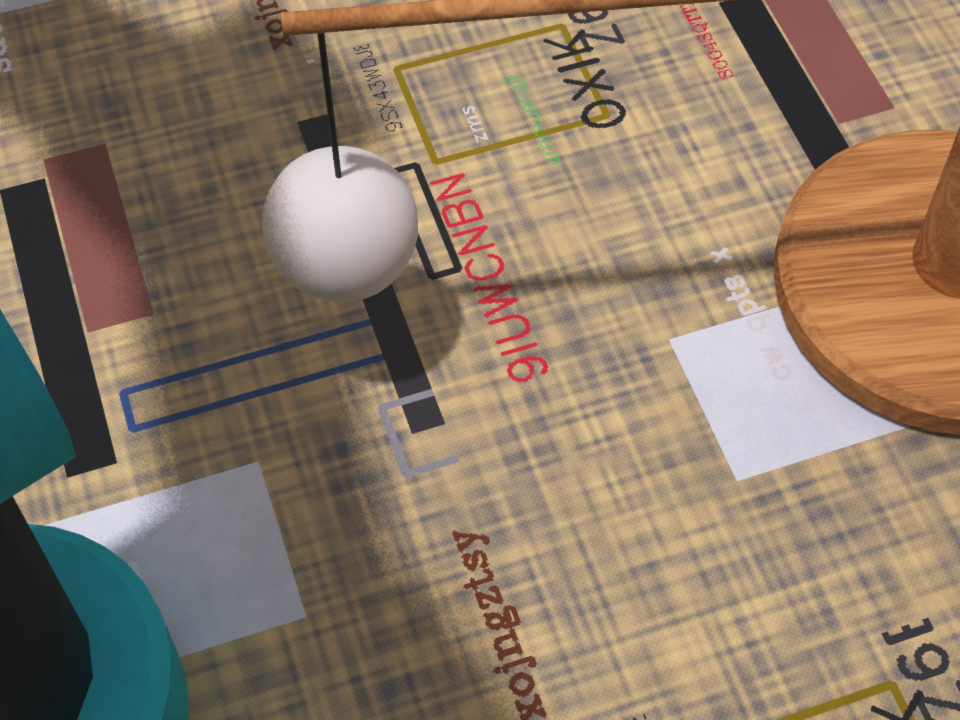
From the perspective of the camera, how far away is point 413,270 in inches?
18.62

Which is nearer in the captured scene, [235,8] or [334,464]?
[334,464]

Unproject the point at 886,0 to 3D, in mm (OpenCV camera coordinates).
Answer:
(134, -118, 529)

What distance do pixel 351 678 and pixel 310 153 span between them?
13.3 cm

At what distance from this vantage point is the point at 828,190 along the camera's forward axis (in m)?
0.470

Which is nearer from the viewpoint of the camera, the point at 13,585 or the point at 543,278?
the point at 13,585

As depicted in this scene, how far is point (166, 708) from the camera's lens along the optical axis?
0.372m

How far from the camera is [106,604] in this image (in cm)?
38.0

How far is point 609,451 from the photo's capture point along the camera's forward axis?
44.1 centimetres

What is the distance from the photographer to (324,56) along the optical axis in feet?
1.174

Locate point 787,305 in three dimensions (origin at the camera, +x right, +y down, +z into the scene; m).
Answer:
(0.087, -0.015, 0.455)

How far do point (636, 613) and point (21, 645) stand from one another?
0.530 ft

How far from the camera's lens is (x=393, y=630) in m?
0.413

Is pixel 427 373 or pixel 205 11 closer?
pixel 427 373

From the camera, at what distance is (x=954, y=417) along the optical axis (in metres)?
0.433

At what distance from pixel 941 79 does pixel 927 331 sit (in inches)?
4.24

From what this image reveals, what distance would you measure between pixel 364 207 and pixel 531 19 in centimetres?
15.7
